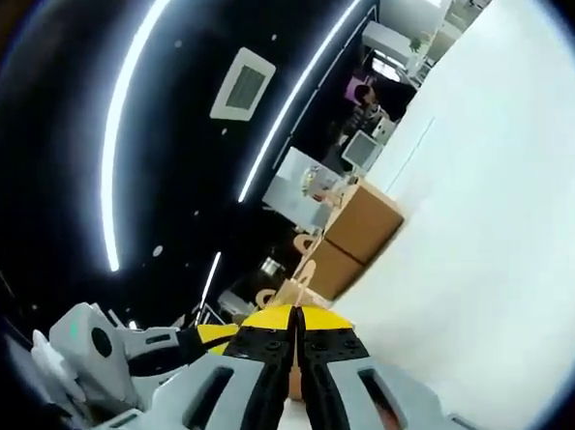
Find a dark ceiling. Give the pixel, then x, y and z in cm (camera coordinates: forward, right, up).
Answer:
(174, 123), at (174.5, -119.0, 95.0)

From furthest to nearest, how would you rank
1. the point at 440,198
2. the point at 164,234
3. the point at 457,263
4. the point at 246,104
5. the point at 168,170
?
the point at 164,234
the point at 246,104
the point at 168,170
the point at 440,198
the point at 457,263

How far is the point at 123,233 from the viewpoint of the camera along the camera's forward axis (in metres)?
1.925

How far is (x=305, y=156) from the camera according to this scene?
4.079 meters

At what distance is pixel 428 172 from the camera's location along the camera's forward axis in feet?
0.832

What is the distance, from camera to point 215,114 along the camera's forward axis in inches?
83.31

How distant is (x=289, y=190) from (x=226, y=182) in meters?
2.167

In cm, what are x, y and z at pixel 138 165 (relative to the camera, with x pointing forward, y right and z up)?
(166.2, -154.6, 49.7)

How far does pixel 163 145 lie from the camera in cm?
179.9

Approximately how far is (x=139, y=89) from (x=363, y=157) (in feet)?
8.421

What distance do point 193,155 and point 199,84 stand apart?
947 mm

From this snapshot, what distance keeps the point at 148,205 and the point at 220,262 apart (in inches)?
127.94

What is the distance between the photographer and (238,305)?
15.802 feet

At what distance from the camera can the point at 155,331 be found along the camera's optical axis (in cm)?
13.5

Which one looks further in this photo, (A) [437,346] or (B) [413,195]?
(B) [413,195]

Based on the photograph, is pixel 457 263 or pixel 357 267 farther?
pixel 357 267

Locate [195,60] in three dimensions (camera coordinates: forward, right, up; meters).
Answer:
(1.376, -0.900, 1.460)

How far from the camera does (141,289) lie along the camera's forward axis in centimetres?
278.3
